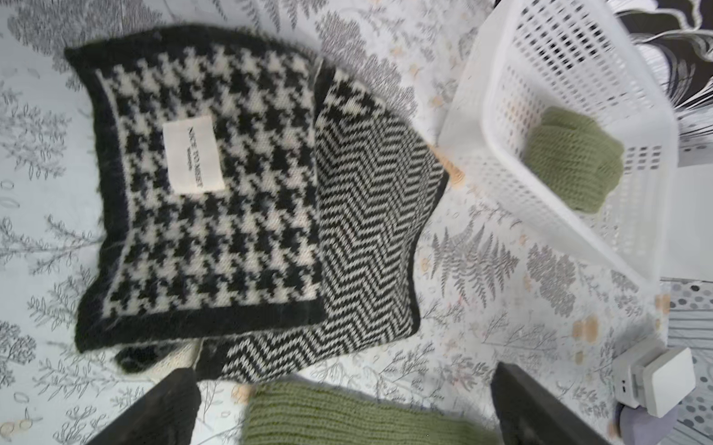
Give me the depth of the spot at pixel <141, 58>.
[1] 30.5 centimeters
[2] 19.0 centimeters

2

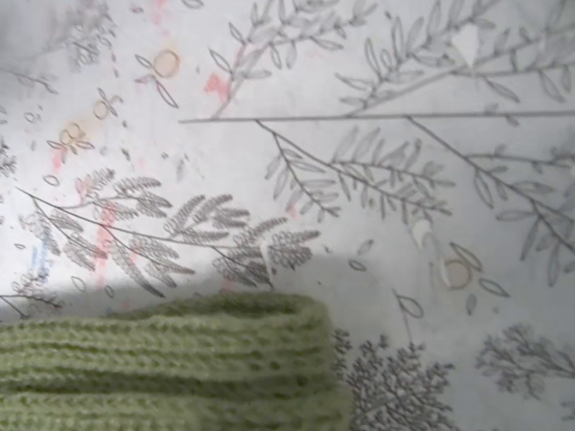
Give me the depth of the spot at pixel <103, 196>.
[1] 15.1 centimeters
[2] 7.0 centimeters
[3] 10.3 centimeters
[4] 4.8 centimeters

1

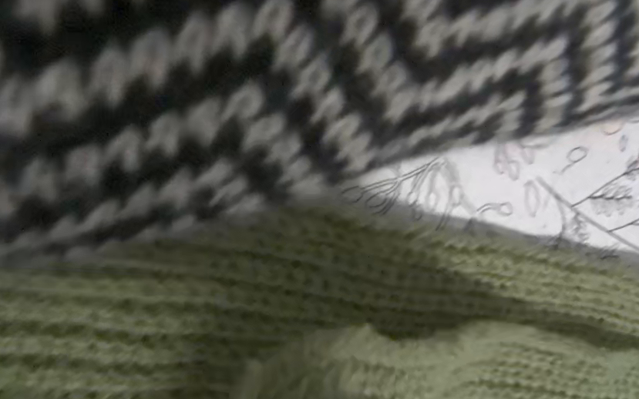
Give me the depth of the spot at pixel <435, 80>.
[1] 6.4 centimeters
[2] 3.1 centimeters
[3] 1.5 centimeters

1

